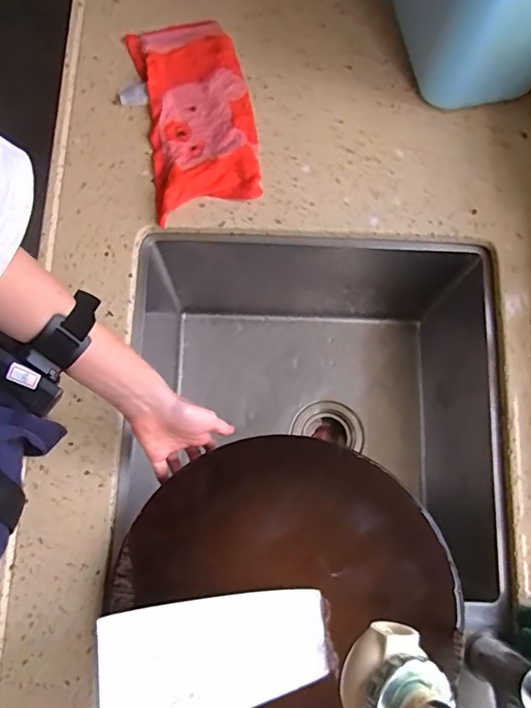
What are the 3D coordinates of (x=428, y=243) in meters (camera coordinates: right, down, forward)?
(0.196, -0.129, 0.632)

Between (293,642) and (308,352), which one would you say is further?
(308,352)

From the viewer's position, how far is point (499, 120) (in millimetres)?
669

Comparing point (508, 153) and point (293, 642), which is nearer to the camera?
point (293, 642)

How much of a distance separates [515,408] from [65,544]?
1.662 feet

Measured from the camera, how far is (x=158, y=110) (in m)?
0.66

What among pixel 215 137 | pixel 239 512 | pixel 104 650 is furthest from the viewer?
pixel 215 137

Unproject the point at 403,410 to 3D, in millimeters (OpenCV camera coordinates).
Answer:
(218, 94, 800)

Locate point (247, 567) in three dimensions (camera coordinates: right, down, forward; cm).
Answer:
(-1.8, 21.9, 49.3)

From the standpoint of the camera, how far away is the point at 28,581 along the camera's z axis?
49.3 cm

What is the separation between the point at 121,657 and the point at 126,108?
61.7cm

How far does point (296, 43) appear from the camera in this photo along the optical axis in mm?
711

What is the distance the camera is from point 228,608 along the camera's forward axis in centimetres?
42.0

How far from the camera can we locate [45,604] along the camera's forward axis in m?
0.49

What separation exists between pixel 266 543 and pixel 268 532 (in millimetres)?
11

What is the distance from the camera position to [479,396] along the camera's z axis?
0.68 m

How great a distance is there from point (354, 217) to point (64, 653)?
57.1 centimetres

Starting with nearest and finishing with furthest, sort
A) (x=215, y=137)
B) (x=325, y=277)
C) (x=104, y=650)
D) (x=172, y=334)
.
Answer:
(x=104, y=650) < (x=215, y=137) < (x=325, y=277) < (x=172, y=334)

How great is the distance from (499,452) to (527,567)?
124 mm

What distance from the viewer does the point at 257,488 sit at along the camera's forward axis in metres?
0.52

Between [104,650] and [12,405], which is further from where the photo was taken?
[12,405]

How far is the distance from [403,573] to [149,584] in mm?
249

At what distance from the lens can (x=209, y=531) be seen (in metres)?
0.50
